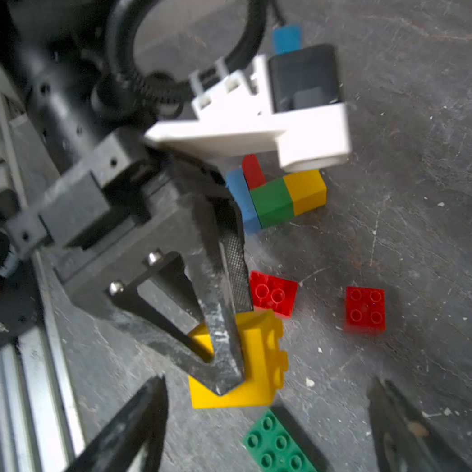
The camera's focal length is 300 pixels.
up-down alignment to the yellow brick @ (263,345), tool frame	down by 2.1 centimetres
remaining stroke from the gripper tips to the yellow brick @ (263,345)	3.6 centimetres
